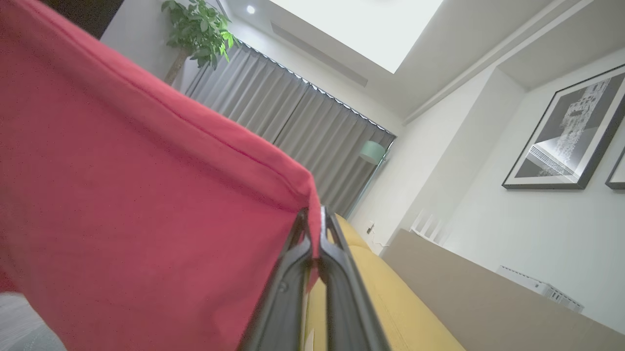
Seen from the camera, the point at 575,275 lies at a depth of 0.74 meters.
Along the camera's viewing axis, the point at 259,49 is 3.48 meters out.
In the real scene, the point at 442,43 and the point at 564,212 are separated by 1.70 meters, point to point.
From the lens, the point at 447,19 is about 1.73 meters away.
